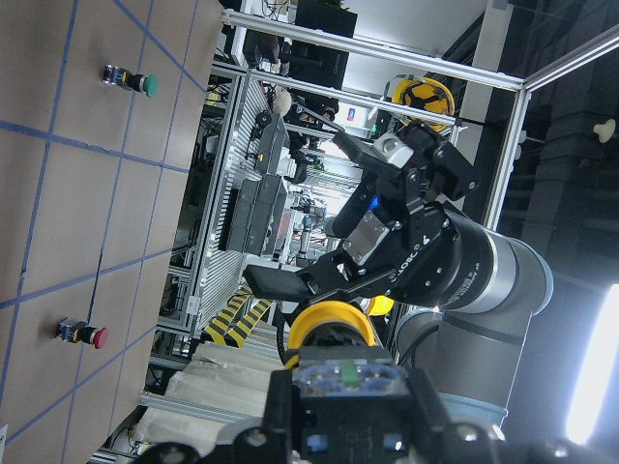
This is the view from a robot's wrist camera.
Input: Could you estimate how far the point at x=346, y=230 is from the camera? Use millimetres. Digits only.
Output: 342
Input: Give the range difference of the point at x=343, y=42 relative to the point at x=456, y=330. Use millimetres. Digits only.
Output: 832
Input: Would you say the point at x=127, y=76 is behind the point at x=409, y=159, depth-wise, from the camera's view?
Output: Yes.
Input: Estimate how far the point at x=456, y=330 lies from the point at x=409, y=159 in the physical scene. Use millimetres. Digits only.
Output: 214
Input: Depth of the point at x=197, y=278 from the viewer? Use millimetres. Digits only.
Output: 1945
Input: Tell me how far into the scene the point at x=472, y=255 sits, measured from the camera. Use millimetres. Digits only.
Output: 300
Input: how far the point at x=472, y=255 from the point at x=346, y=230
Use millimetres. Digits only.
Output: 93
Input: dist the point at x=197, y=278 to the point at x=127, y=76? Use millimetres. Digits only.
Output: 1300
